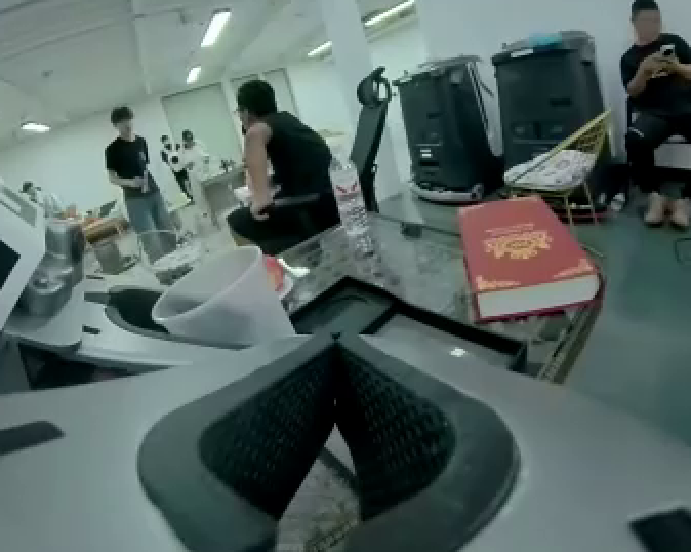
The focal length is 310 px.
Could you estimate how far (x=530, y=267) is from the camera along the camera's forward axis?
405mm

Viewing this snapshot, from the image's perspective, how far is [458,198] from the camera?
2154mm

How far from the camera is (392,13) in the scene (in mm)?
4052

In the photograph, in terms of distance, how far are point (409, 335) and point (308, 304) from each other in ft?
0.527

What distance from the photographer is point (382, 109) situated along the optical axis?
111.6 cm

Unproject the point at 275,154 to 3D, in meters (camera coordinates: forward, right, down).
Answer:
(1.293, -0.316, -0.531)

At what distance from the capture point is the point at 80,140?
4.048m

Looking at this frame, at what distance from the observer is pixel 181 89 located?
14.612 ft

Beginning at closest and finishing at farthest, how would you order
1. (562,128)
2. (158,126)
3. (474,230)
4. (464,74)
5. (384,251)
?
(474,230)
(384,251)
(562,128)
(464,74)
(158,126)

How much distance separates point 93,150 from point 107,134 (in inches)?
15.53

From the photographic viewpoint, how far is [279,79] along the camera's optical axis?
497.4cm

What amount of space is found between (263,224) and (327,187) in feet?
1.087

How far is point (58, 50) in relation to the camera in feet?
6.540

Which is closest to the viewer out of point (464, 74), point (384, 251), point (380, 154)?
point (384, 251)

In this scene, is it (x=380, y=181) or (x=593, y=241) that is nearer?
(x=593, y=241)

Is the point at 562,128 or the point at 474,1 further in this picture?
the point at 474,1

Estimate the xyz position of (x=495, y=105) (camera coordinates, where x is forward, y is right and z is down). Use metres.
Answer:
(2.037, 1.200, -1.259)

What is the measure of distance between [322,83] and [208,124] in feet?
7.939

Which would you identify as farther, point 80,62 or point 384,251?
point 80,62

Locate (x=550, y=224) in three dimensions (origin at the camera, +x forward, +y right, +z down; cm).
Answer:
(46.6, 34.2, -6.8)

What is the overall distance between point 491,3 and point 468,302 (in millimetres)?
2657

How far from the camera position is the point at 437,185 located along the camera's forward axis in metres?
2.291

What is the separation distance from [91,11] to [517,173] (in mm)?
3701
